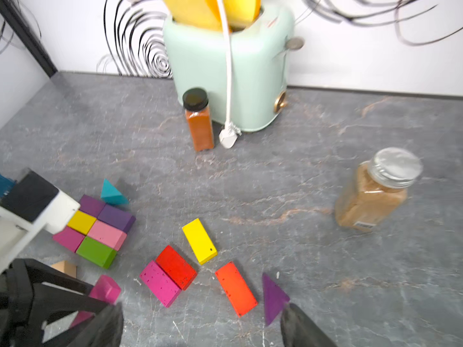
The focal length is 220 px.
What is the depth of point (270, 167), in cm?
39.1
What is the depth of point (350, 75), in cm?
46.6
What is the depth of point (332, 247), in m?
0.307
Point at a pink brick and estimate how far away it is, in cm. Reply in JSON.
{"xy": [70, 238], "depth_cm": 36.8}
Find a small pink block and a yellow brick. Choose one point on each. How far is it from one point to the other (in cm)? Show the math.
Small pink block: at (166, 290), depth: about 30.0 cm
Yellow brick: at (205, 250), depth: about 32.0 cm
Offset in the image plane: about 7.1 cm
Depth offset = 32.0 - 30.0 = 2.0 cm
Distance = sqrt(offset in the image plane^2 + depth offset^2) = sqrt(7.1^2 + 2.0^2) = 7.4 cm
